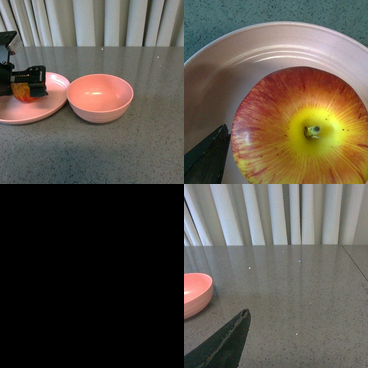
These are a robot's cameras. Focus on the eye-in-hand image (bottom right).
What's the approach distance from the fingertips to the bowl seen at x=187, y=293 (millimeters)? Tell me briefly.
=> Still 233mm.
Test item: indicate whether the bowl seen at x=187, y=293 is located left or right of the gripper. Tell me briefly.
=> Confirmed: left.
